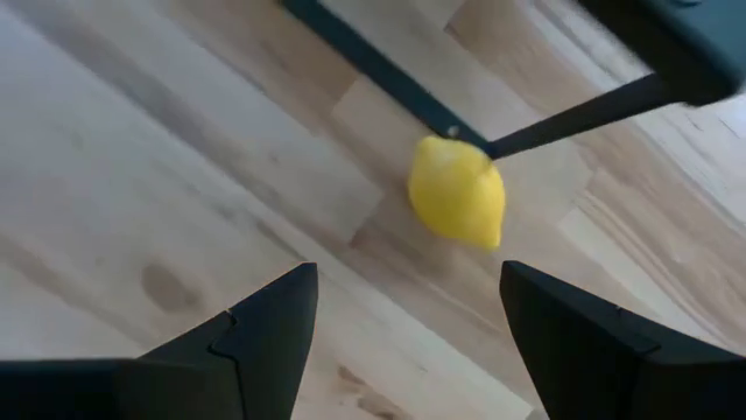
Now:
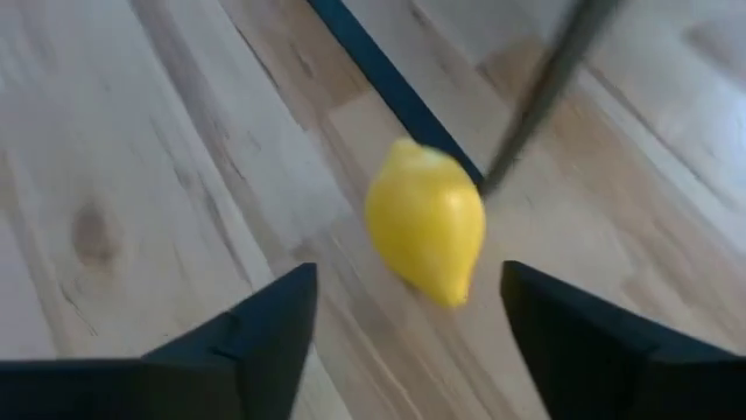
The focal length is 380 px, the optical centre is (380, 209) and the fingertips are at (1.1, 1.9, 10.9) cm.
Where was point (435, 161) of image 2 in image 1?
[461, 152]
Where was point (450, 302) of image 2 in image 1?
[489, 244]
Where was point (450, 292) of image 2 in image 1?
[488, 238]
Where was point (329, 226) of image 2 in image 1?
[373, 213]
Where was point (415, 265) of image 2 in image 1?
[460, 229]
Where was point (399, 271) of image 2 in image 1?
[447, 235]
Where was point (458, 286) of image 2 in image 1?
[493, 234]
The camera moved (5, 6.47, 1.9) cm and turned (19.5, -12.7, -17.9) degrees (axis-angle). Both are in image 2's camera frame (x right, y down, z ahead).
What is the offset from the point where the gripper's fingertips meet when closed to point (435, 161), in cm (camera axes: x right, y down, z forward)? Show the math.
Match in image 1: (461, 152)
Lens distortion: small
Without the rotation = (461, 152) rotated by (-19.5, 12.7, 17.9) degrees = (551, 327)
Disparity in y = 327 − 161 = 166 px
Pixels from centre = 327 − 209 = 118 px
Depth = (focal length × move down − pixels from centre × move ahead) ÷ disparity = (380 × 6.47 − 118 × 1.9) ÷ 166 = (2458.6 − 224.2) ÷ 166 = 2234.4 ÷ 166 = 13.5 cm
Right of the camera = (x − centre x) × depth ÷ focal length = (435 − 380) × 13.5 ÷ 380 = 2.0 cm
Down from the camera = (y − centre y) × depth ÷ focal length = (161 − 209) × 13.5 ÷ 380 = -1.7 cm
From the fingertips = (right, down, depth) − fingertips = (2.0, -1.7, 13.5) − (1.1, 1.9, 10.9) = (0.9, -3.6, 2.6) cm
Between the fingers? no
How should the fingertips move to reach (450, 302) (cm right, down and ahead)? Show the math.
Match in image 1: (489, 244)
Lens distortion: small
Without the rotation = (489, 244) rotated by (-19.5, 12.7, 17.9) degrees = (564, 450)
Disparity in y = 450 − 302 = 148 px
Pixels from centre = 450 − 209 = 241 px
Depth = (focal length × move down − pixels from centre × move ahead) ÷ disparity = (380 × 6.47 − 241 × 1.9) ÷ 148 = (2458.6 − 457.9) ÷ 148 = 2000.7 ÷ 148 = 13.5 cm
Right of the camera = (x − centre x) × depth ÷ focal length = (450 − 380) × 13.5 ÷ 380 = 2.5 cm
Down from the camera = (y − centre y) × depth ÷ focal length = (302 − 209) × 13.5 ÷ 380 = 3.3 cm
From the fingertips = (right, down, depth) − fingertips = (2.5, 3.3, 13.5) − (1.1, 1.9, 10.9) = (1.4, 1.4, 2.6) cm
Between the fingers? no
